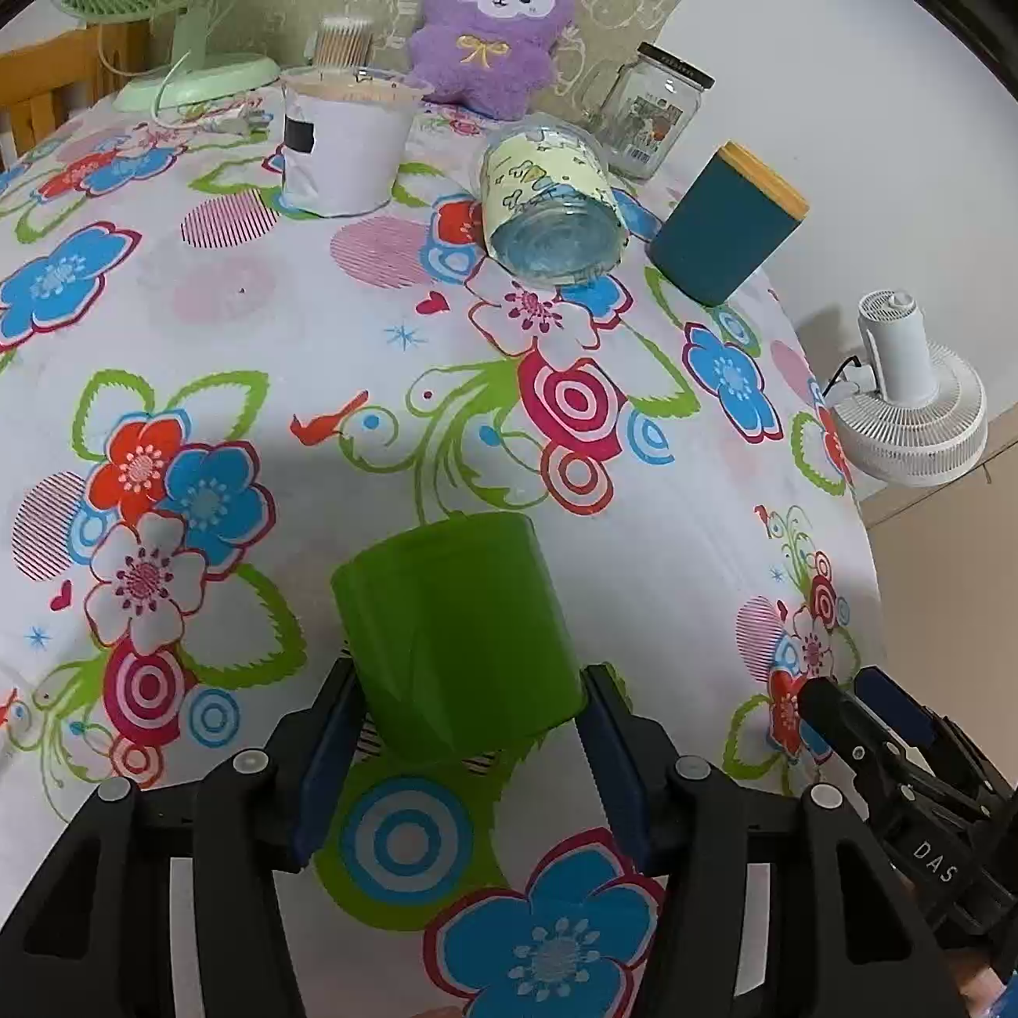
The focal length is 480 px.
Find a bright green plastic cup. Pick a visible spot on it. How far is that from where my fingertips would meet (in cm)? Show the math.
Where the fingertips would meet: pixel (466, 672), depth ~ 13.1 cm
Bright green plastic cup: pixel (451, 616), depth ~ 9.2 cm
Forward = object depth - fingertip depth = 9.2 - 13.1 = -3.9 cm
Right of the fingertips ~ -0.3 cm
Down from the fingertips ~ -2.1 cm
Straight-line distance = sqrt(forward**2 + right**2 + down**2) = sqrt((-3.9)**2 + (-0.3)**2 + (-2.1)**2) = 4.4 cm
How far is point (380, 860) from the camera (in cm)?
11.1
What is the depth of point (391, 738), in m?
0.098
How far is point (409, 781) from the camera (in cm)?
12.2
